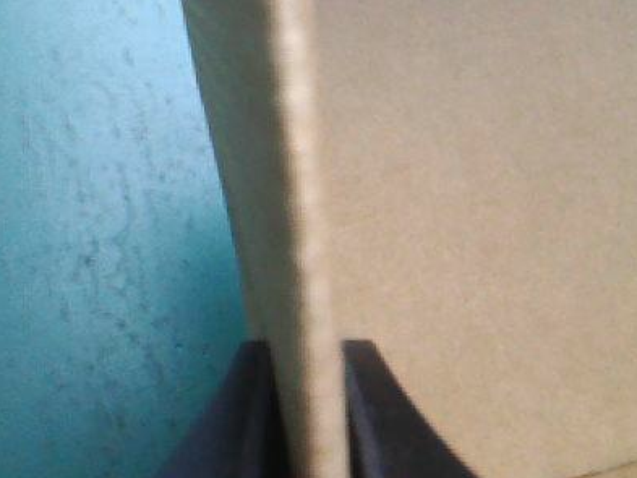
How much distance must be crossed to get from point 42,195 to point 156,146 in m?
0.04

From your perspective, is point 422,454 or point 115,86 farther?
point 115,86

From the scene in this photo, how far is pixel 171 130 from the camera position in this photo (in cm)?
30.3

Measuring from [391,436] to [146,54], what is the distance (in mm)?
248

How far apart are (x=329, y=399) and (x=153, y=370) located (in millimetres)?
208

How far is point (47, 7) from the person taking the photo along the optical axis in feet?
0.99

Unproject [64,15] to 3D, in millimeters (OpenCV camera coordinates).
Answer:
(-98, -86, 303)

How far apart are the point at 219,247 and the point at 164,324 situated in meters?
0.04

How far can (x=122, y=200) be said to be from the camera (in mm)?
293

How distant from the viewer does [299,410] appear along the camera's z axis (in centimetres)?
8.9

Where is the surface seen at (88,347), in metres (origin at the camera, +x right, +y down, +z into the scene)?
(-0.080, 0.038, 0.280)

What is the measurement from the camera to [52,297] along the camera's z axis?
281 millimetres

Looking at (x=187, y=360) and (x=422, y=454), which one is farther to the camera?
(x=187, y=360)

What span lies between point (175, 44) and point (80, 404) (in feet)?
0.46

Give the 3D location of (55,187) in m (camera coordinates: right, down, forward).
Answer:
(-0.095, -0.019, 0.289)

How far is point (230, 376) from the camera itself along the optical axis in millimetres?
104

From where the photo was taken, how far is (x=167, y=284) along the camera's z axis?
291mm

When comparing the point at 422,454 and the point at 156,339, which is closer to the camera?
the point at 422,454

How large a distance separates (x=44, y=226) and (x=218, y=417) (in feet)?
0.69

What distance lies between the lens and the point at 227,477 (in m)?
0.08

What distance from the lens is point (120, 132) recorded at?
29.8 cm
